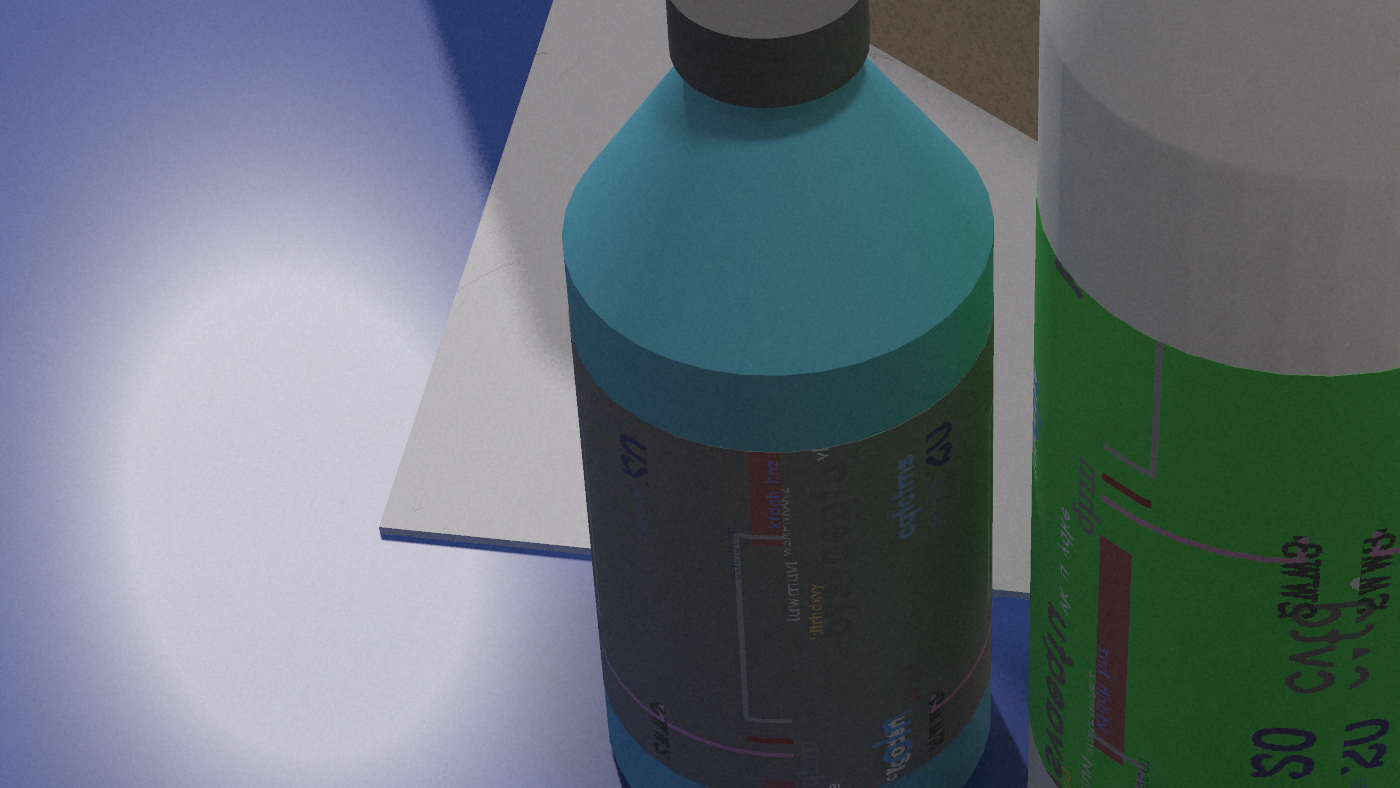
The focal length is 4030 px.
The bottle near x=786, y=414 sits 61 cm from the camera.
The surface at x=1024, y=311 sits 77 cm from the camera.
The surface at x=1074, y=382 sits 57 cm from the camera.
The surface at x=984, y=679 sits 68 cm from the camera.
The surface at x=1036, y=116 sits 81 cm from the camera.
The surface at x=582, y=249 sits 62 cm from the camera.
